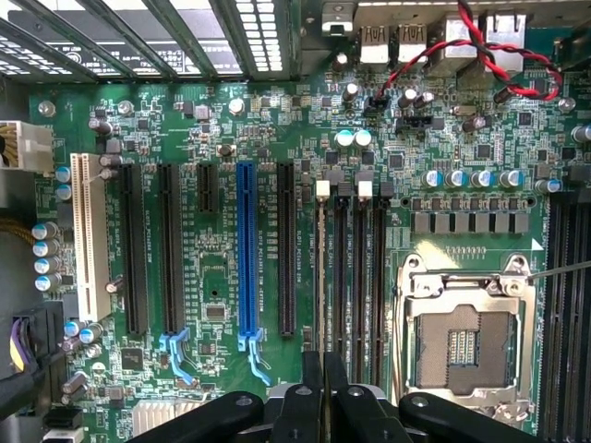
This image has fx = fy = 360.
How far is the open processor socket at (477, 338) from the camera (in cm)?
20.0
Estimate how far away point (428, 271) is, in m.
0.196
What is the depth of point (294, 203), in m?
0.191
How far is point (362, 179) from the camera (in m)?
0.188
